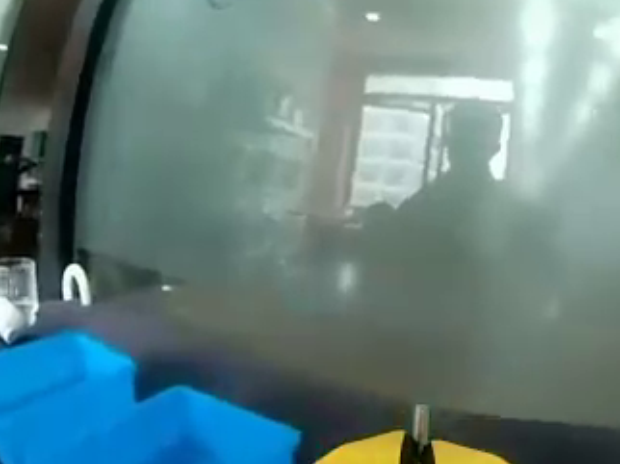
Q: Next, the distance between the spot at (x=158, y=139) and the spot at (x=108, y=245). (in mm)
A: 227
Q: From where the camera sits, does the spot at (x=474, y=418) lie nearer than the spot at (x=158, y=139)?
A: Yes.
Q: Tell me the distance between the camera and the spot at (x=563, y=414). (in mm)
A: 350
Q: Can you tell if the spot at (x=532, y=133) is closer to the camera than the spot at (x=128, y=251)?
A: Yes.
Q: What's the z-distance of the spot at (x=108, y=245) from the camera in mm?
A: 698
